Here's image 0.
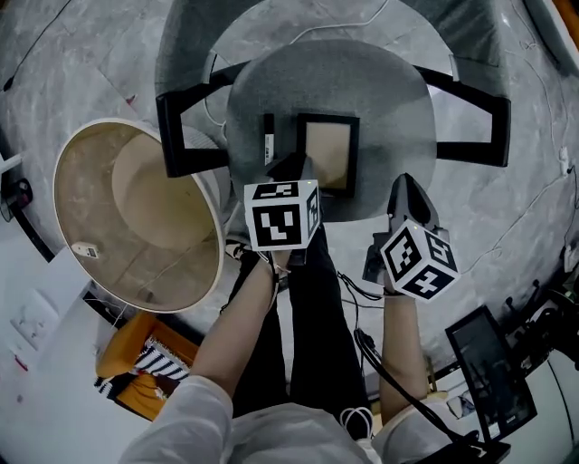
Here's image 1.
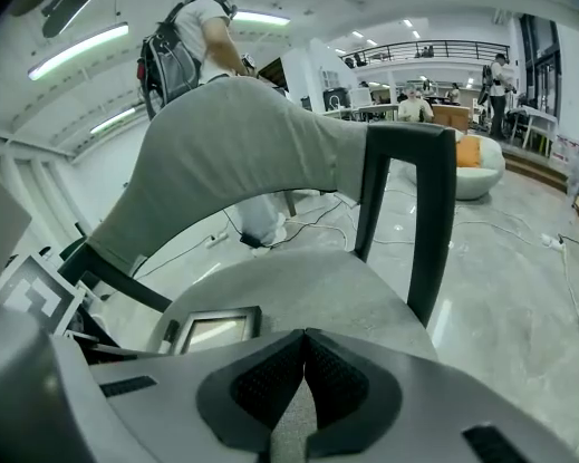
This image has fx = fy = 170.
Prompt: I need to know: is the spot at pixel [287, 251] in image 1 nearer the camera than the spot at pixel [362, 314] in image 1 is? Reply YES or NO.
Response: NO

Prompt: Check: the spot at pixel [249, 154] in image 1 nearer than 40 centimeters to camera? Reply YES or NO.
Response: YES

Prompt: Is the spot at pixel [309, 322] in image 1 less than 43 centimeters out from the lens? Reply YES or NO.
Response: YES

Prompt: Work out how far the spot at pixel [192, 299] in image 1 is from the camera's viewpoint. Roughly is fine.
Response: 29 centimeters

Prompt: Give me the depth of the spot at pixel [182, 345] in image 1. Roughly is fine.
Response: 20 centimeters

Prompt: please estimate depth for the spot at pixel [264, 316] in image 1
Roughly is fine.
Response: 22 centimeters

